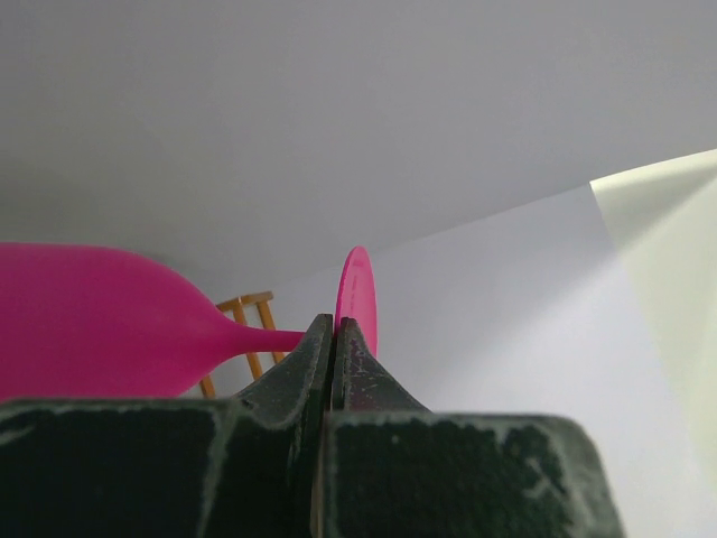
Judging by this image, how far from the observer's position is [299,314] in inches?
35.21

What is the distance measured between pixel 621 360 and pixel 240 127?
753 mm

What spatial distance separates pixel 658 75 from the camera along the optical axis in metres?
0.54

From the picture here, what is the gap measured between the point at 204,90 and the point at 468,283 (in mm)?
609

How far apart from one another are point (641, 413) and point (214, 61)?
2.817ft

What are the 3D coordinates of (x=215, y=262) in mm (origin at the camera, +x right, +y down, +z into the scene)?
(-240, -15, 742)

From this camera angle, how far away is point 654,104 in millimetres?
602

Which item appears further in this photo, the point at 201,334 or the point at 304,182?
the point at 304,182

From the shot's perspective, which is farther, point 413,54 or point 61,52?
point 413,54

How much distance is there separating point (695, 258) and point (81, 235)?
3.329 feet

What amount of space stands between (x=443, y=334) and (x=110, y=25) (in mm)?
696

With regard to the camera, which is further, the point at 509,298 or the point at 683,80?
the point at 509,298

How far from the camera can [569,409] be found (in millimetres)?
784

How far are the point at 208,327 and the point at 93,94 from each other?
285 mm

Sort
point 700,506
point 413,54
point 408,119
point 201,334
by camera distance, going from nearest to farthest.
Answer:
point 201,334, point 413,54, point 408,119, point 700,506

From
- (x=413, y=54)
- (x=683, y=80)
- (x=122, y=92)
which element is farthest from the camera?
(x=683, y=80)

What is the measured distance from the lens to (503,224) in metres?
0.85

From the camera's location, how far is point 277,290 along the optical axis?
0.92 meters

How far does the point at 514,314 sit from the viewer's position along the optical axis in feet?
2.70

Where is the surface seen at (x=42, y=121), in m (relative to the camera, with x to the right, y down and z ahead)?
(-0.264, -0.126, 0.362)

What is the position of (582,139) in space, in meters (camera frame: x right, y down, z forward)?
(0.336, -0.198, 0.650)

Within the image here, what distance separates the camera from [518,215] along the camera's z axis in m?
0.85

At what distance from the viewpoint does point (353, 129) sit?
487 mm
